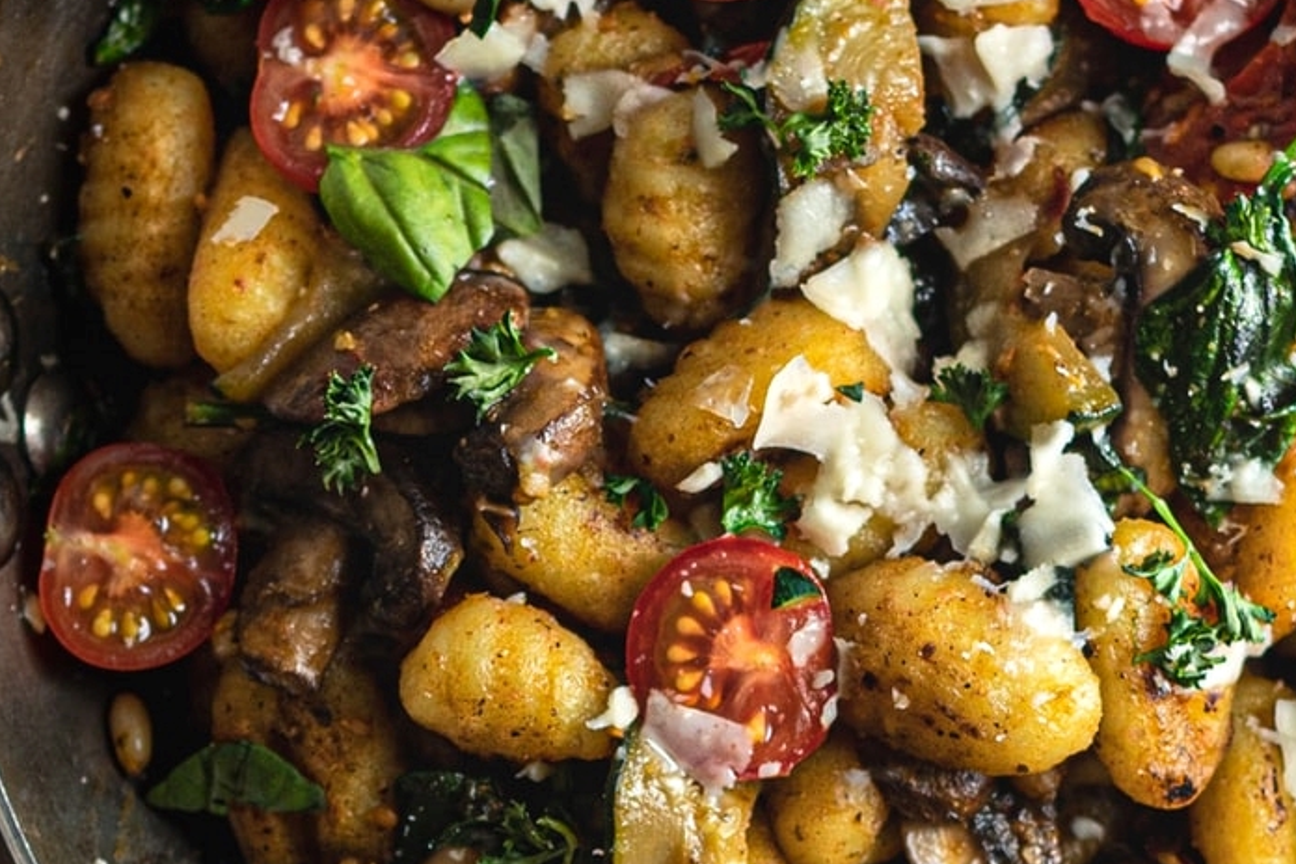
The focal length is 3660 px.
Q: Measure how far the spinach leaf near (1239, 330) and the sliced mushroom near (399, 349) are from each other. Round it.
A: 4 inches
